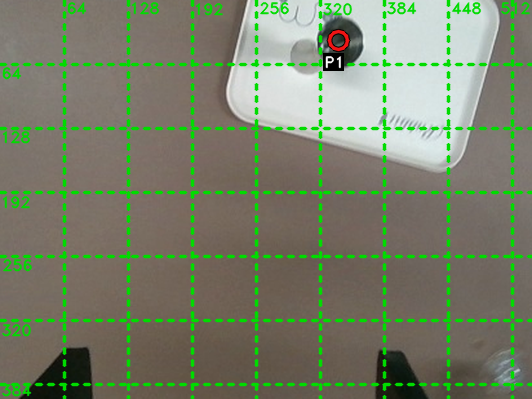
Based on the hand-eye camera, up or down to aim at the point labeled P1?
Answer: Up
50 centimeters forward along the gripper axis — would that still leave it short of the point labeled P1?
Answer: Nope
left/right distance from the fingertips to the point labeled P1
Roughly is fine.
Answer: Right 8 centimeters
